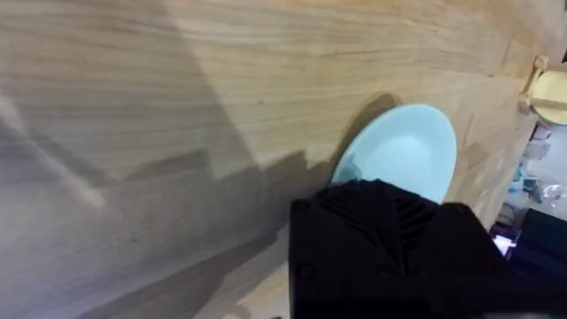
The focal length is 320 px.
farther of the spot at pixel (135,282) and the spot at pixel (559,213): spot at pixel (559,213)
farther of the spot at pixel (56,141) and the spot at pixel (230,151): spot at pixel (230,151)
point-to-point distance the spot at pixel (135,282)–the spot at pixel (13,250) (millimeters): 43
